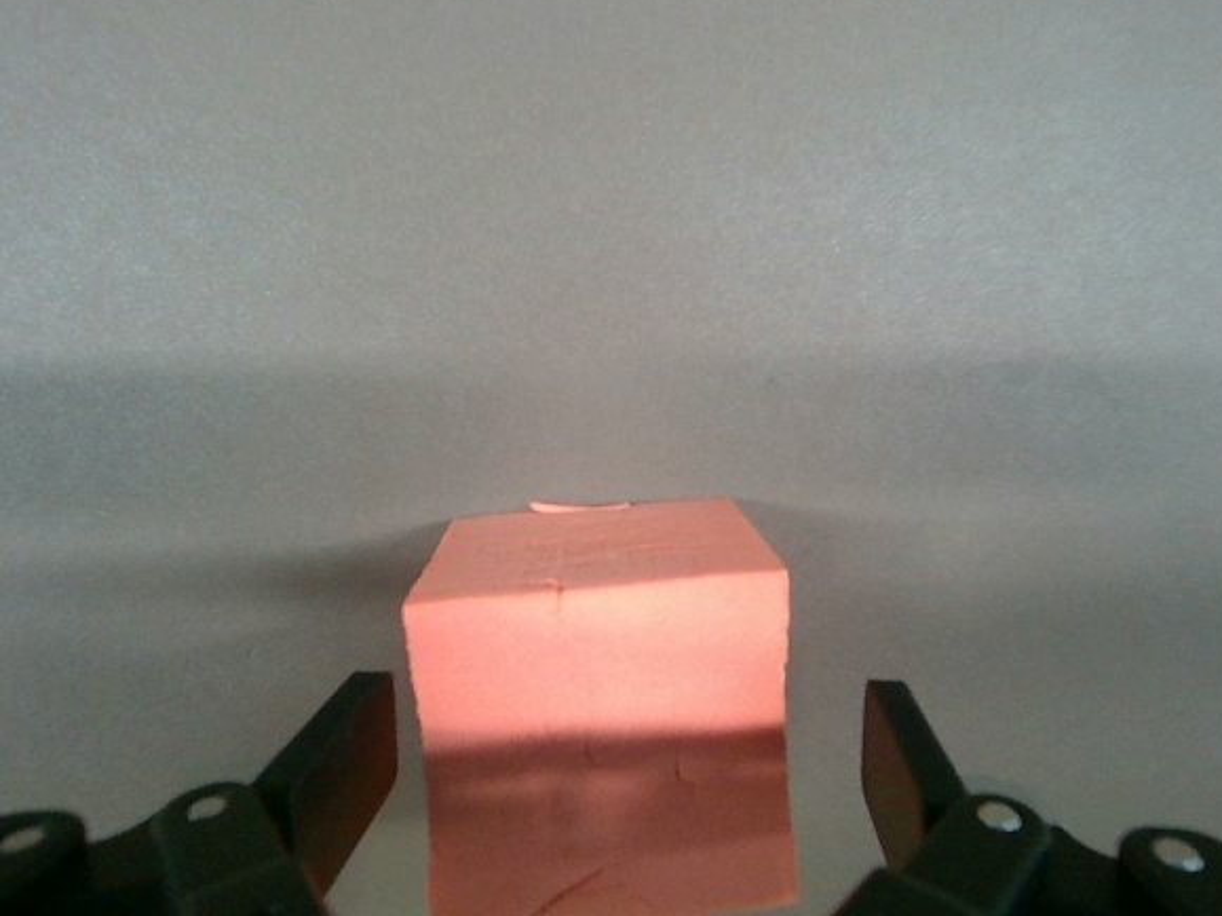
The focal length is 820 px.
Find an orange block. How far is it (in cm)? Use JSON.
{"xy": [602, 695], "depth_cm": 12.6}
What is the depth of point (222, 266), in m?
0.167
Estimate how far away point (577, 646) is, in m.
0.124
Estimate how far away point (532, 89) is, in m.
0.171
